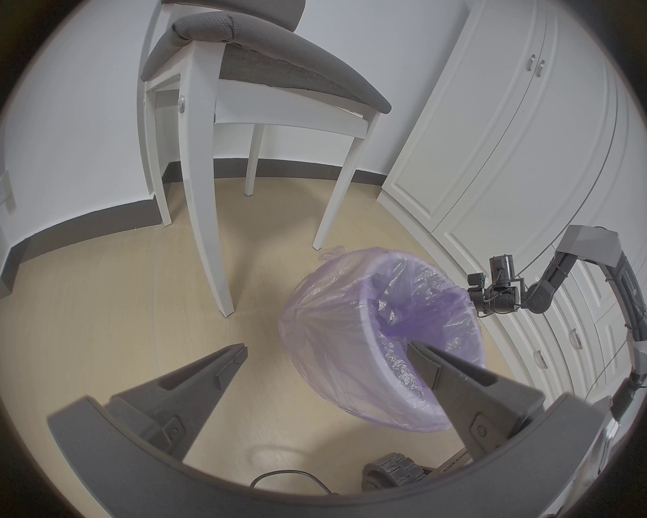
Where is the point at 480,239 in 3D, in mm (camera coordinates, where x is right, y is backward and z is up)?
(660, -572, 83)

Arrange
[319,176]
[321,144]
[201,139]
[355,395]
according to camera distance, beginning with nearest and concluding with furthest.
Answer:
[201,139], [355,395], [321,144], [319,176]

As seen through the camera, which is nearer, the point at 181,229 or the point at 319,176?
the point at 181,229

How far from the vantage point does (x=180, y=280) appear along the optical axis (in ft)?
1.140

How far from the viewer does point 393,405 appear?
122 millimetres

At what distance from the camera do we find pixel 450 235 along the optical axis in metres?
0.686

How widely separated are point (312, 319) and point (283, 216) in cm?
51.6

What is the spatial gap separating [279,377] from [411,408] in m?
0.262

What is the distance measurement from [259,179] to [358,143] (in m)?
0.578

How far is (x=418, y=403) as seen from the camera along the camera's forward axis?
11.8 cm

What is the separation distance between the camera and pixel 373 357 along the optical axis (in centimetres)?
14.1

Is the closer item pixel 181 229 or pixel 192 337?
pixel 192 337

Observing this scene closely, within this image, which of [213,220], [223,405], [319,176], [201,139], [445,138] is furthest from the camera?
[319,176]

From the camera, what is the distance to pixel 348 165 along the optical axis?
0.371m

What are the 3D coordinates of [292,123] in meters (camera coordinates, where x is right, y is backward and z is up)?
(-0.034, -0.166, 0.155)

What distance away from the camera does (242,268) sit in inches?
16.99

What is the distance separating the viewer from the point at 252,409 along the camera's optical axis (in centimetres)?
24.1

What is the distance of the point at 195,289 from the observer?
13.81 inches

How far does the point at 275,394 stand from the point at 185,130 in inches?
15.72

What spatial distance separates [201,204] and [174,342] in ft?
0.988

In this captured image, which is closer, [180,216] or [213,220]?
[213,220]

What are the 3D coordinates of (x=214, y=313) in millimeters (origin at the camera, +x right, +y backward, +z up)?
(-235, -333, -117)

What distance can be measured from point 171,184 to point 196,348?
66.9 centimetres
